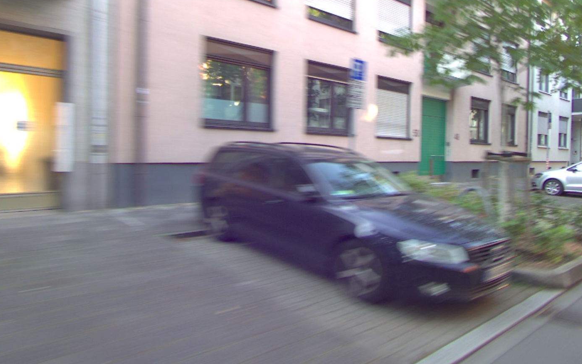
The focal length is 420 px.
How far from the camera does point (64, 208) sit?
752 cm

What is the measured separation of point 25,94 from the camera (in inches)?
279

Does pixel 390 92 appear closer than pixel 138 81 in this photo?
No

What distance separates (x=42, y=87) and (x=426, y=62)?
7.16 m

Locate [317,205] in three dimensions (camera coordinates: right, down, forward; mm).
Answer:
(289, 244, 4614)

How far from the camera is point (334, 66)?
39.0 feet

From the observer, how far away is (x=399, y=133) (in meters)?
14.5

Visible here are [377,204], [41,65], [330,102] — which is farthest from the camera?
[330,102]

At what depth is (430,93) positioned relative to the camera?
52.0 ft

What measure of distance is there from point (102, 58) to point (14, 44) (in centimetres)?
369

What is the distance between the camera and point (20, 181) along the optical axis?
7168mm

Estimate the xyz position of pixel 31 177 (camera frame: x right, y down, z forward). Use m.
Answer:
(-4.60, -0.07, 7.23)

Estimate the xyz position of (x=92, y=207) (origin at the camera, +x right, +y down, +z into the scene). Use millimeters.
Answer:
(-3683, 459, 7629)

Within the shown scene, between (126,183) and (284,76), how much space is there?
15.6ft

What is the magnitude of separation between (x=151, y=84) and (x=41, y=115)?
2.05 metres

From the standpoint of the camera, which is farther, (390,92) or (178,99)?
(390,92)

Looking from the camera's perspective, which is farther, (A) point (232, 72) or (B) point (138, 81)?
(A) point (232, 72)

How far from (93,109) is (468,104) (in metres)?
15.0

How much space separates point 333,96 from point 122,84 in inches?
248

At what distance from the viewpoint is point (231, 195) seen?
6.03 m

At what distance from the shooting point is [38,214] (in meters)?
6.94

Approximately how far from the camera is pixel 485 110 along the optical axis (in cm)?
1945

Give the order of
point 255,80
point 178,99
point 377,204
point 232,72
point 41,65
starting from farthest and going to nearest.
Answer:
1. point 232,72
2. point 255,80
3. point 178,99
4. point 41,65
5. point 377,204
